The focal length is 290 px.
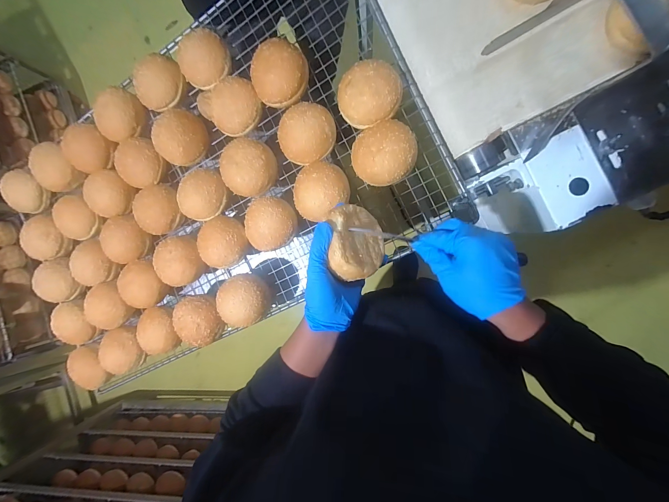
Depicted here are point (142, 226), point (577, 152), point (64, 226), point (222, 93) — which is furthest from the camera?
point (64, 226)

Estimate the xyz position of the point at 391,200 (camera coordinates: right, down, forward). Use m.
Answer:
(0.093, -0.082, 0.466)

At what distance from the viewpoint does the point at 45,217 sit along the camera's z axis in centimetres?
63.2

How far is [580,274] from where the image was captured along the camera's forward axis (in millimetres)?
1508

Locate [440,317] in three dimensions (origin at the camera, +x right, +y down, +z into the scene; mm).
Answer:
(143, 89, 384)

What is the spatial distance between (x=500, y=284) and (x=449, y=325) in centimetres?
10.6

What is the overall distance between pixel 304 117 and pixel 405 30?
20.3cm

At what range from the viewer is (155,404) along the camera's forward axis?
1.47 metres

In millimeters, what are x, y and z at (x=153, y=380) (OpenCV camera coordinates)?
(-959, 684, 1510)

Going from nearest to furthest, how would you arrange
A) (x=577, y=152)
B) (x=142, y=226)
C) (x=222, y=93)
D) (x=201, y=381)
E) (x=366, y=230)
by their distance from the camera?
(x=366, y=230), (x=577, y=152), (x=222, y=93), (x=142, y=226), (x=201, y=381)

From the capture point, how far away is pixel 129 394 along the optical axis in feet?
4.96

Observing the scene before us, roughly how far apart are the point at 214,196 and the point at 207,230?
0.06 metres

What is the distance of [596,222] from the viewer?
1.42 m

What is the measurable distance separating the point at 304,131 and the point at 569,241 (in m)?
1.66

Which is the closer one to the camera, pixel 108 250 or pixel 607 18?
pixel 607 18

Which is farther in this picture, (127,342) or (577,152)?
(127,342)

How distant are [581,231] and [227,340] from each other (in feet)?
6.40

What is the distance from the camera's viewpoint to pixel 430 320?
38.5 cm

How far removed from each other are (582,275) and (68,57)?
3199 mm

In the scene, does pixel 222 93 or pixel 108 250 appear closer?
pixel 222 93

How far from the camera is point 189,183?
0.50 meters

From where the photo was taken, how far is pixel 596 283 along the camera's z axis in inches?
58.29

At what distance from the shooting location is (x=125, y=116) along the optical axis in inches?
20.95
